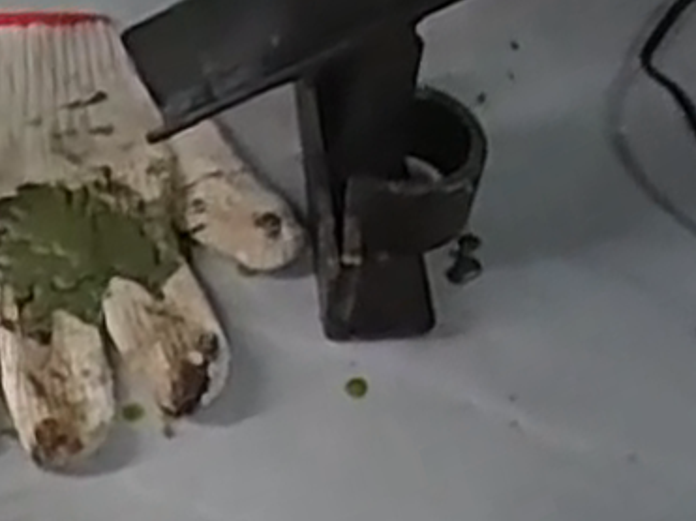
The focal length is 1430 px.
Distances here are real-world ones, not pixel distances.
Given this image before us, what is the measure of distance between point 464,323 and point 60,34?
18.9cm

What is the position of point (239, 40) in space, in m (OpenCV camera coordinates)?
(-0.037, -0.075, 0.486)

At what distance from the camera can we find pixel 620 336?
0.51 meters

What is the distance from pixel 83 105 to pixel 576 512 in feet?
0.77

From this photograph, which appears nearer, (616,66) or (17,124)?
(17,124)

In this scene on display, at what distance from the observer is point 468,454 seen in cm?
46.4

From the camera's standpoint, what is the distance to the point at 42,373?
45.5cm

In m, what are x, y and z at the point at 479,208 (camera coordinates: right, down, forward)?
(0.049, -0.019, 0.539)

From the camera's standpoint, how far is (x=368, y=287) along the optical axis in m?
0.50

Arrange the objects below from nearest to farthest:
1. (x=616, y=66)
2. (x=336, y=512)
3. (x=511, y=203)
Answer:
(x=336, y=512) → (x=511, y=203) → (x=616, y=66)

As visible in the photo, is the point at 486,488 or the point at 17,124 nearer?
the point at 486,488

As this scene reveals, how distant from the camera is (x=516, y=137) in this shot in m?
0.57

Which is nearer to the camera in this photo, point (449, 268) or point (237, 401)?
point (237, 401)

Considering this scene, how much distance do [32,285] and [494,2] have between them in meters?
0.26

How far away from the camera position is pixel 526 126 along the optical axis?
58.0cm

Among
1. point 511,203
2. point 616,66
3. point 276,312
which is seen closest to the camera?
point 276,312

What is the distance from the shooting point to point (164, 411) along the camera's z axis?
0.46m

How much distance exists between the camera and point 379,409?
47.3 cm

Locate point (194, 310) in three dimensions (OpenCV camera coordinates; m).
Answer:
(-0.051, 0.017, 0.472)

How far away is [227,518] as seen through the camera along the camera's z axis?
17.33 inches

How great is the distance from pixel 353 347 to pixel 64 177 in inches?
4.86

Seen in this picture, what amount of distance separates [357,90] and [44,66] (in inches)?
5.17

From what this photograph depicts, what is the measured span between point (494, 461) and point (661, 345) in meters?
0.09
